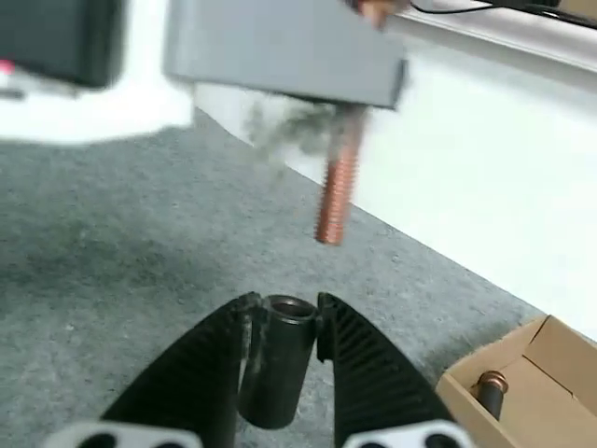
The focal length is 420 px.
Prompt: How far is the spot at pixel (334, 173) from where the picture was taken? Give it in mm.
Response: ~122mm

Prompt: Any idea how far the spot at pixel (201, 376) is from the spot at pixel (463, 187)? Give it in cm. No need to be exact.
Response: ~46cm

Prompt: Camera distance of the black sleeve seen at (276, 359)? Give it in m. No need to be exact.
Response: ~0.12m

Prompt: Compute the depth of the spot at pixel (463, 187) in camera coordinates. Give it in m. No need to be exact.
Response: ~0.49m

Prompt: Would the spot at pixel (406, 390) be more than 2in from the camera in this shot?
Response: yes

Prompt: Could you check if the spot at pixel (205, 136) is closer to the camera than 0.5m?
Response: no

